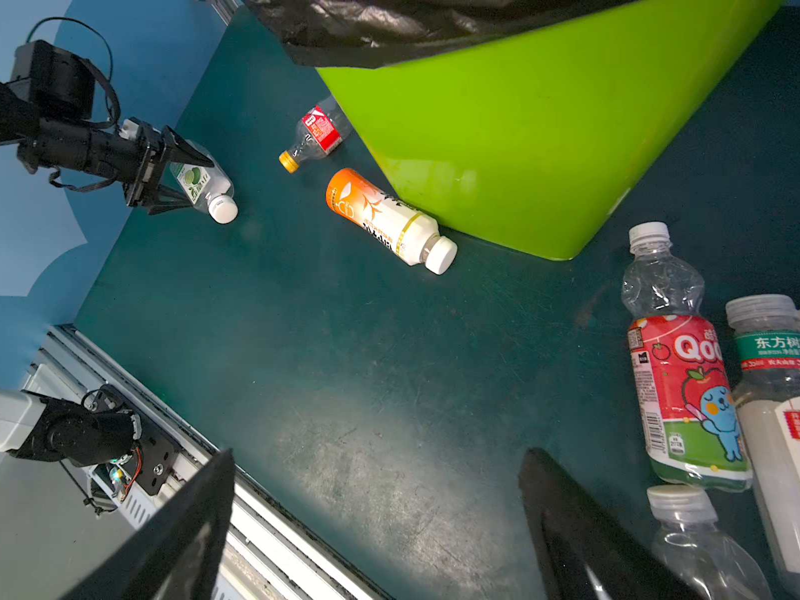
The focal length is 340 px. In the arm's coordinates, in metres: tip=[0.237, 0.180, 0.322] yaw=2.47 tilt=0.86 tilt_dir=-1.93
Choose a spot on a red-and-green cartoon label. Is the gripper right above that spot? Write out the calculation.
Red-and-green cartoon label: at (691, 426)
Where the gripper would land: (463, 418)
Gap right in the image ~ 0.176 m
Gap up in the image ~ -0.003 m
Image right, in the arm's axes = (cos(yaw), sin(yaw)) = (cos(2.47), sin(2.47)) = (-0.783, 0.622)
Image up, in the arm's axes = (-sin(yaw), cos(yaw)) = (-0.622, -0.783)
Move = gap right * image right + gap up * image up = 0.176 * (-0.783, 0.622) + (-0.003) * (-0.622, -0.783) = (-0.136, 0.112) m
New position = tip + move = (0.237, 0.180) + (-0.136, 0.112) = (0.101, 0.292) m
Length of the move = sqrt((-0.136)**2 + 0.112**2) = 0.176 m
Lined up (within 0.02 m)? 0.176 >= 0.02, so no
